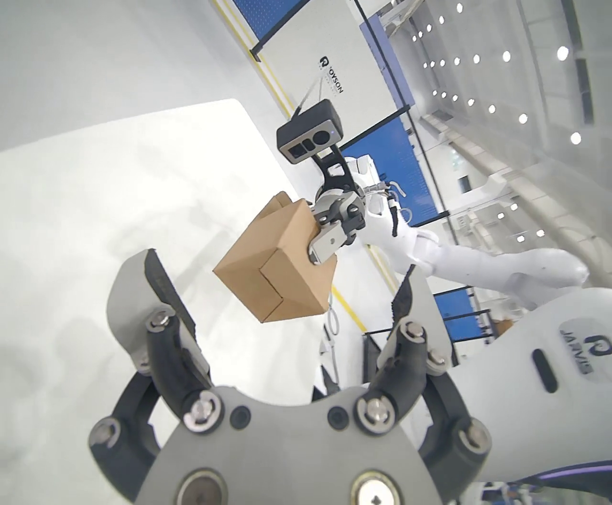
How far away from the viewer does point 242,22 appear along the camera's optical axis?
2.359 m

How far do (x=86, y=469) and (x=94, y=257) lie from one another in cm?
19.9

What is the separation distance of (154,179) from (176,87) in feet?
4.702

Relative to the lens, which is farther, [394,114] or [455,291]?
[455,291]

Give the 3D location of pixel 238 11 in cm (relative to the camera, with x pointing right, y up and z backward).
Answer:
(-58.2, 266.4, -230.1)

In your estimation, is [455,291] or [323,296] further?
[455,291]

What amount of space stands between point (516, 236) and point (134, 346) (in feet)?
21.803

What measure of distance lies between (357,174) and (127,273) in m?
0.315

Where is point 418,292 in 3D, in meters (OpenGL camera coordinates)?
(0.057, -0.016, -0.102)

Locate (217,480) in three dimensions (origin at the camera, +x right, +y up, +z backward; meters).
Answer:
(-0.016, -0.049, -0.046)

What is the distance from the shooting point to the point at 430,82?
538.2cm

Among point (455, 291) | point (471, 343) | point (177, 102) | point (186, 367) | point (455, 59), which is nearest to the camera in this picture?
point (186, 367)

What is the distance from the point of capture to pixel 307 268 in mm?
197

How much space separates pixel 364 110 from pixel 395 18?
13.140 ft

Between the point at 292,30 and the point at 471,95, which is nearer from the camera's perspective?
the point at 292,30

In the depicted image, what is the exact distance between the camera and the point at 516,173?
4573 mm

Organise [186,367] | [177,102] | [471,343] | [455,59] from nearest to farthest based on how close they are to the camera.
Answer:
[186,367] < [177,102] < [471,343] < [455,59]

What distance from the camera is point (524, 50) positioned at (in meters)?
3.266

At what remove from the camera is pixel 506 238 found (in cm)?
472.9

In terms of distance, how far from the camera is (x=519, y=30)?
3151 millimetres

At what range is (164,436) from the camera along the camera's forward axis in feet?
0.768

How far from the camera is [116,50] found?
41.48 inches

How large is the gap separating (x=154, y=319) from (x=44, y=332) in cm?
21.0
